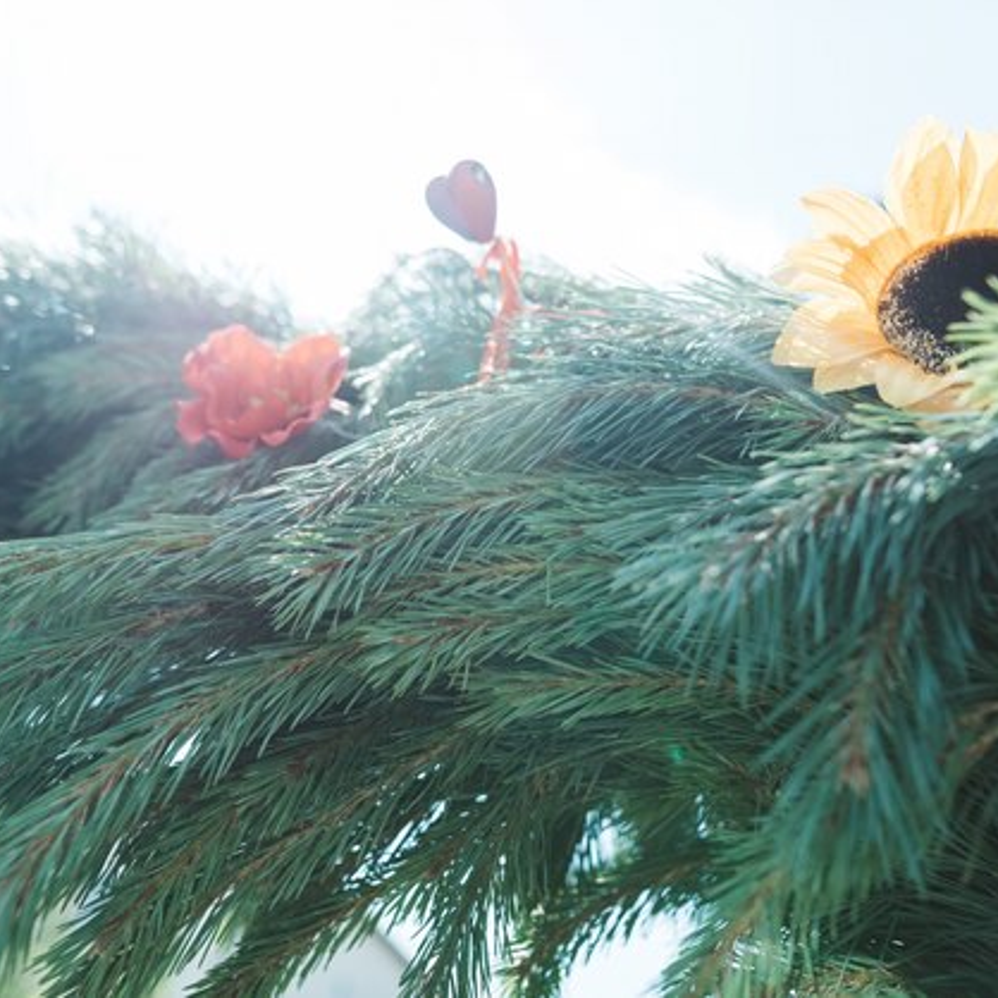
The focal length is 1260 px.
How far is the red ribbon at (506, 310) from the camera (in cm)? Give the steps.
Edge pixels: (501, 236), (502, 371)
Actual size ~ 5.6 cm
Size in the image = sqrt((502 - 501)**2 + (371 - 236)**2) = 135 px
Distance = focal length * actual size / size in the image = 1260 * 5.6 / 135 = 52.3 cm
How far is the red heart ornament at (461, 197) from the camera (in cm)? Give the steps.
Edge pixels: (472, 159), (472, 244)
Actual size ~ 3.6 cm
Size in the image = 244 - 159 = 85 px
Distance = focal length * actual size / size in the image = 1260 * 3.6 / 85 = 53.4 cm
